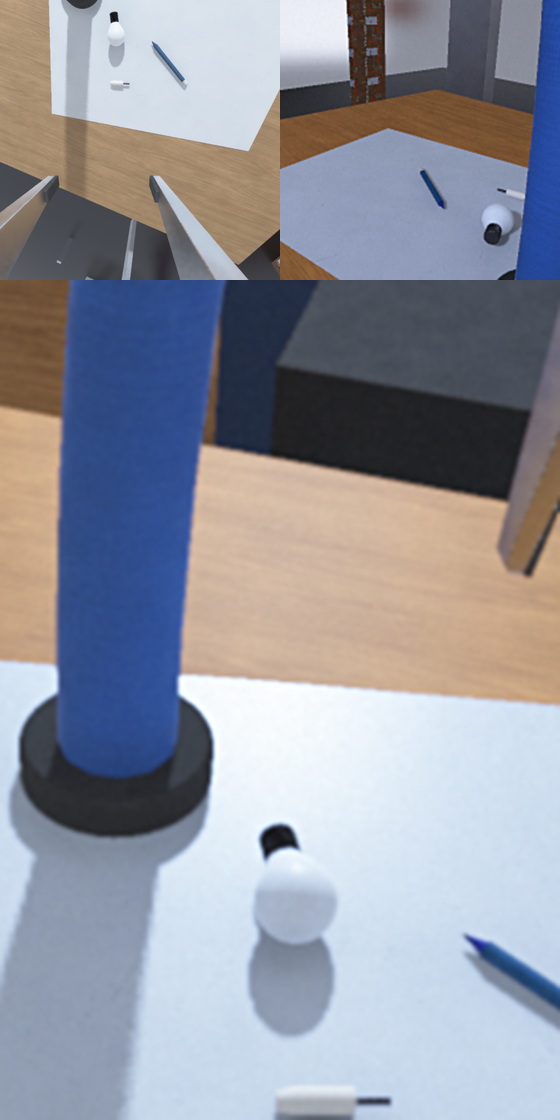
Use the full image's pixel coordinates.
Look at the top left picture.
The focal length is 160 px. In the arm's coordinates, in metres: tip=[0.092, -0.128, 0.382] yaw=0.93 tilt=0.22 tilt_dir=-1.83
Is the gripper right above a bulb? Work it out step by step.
Bulb: at (115, 30)
Spot straight below the gripper: (137, 110)
Error right in the picture ~ -0.047 m
Error up in the picture ~ 0.155 m
Picture right, in the arm's axes = (cos(yaw), sin(yaw)) = (cos(0.93), sin(0.93)) = (0.598, 0.802)
Picture up, in the arm's axes = (-sin(yaw), cos(yaw)) = (-0.802, 0.598)
Move = error right * picture right + error up * picture up = -0.047 * (0.598, 0.802) + 0.155 * (-0.802, 0.598) = (-0.152, 0.055) m
Goal = tip + move = (0.092, -0.128) + (-0.152, 0.055) = (-0.060, -0.073) m
Distance to move = sqrt((-0.152)**2 + 0.055**2) = 0.162 m
Lined up (within 0.02 m)? 0.162 >= 0.02, so no
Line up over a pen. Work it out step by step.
Pen: at (170, 64)
Spot straight below the gripper: (137, 110)
Error right in the picture ~ 0.062 m
Error up in the picture ~ 0.097 m
Picture right, in the arm's axes = (cos(yaw), sin(yaw)) = (cos(0.93), sin(0.93)) = (0.598, 0.802)
Picture up, in the arm's axes = (-sin(yaw), cos(yaw)) = (-0.802, 0.598)
Move = error right * picture right + error up * picture up = 0.062 * (0.598, 0.802) + 0.097 * (-0.802, 0.598) = (-0.041, 0.108) m
Goal = tip + move = (0.092, -0.128) + (-0.041, 0.108) = (0.051, -0.020) m
Distance to move = sqrt((-0.041)**2 + 0.108**2) = 0.116 m
Lined up before the move (within 0.02 m)? 0.116 >= 0.02, so no
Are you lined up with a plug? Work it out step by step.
Plug: at (118, 83)
Spot straight below the gripper: (137, 110)
Error right in the picture ~ -0.045 m
Error up in the picture ~ 0.060 m
Picture right, in the arm's axes = (cos(yaw), sin(yaw)) = (cos(0.93), sin(0.93)) = (0.598, 0.802)
Picture up, in the arm's axes = (-sin(yaw), cos(yaw)) = (-0.802, 0.598)
Move = error right * picture right + error up * picture up = -0.045 * (0.598, 0.802) + 0.060 * (-0.802, 0.598) = (-0.075, 0.000) m
Goal = tip + move = (0.092, -0.128) + (-0.075, 0.000) = (0.017, -0.128) m
Distance to move = sqrt((-0.075)**2 + 0.000**2) = 0.075 m
Lined up (within 0.02 m)? 0.075 >= 0.02, so no
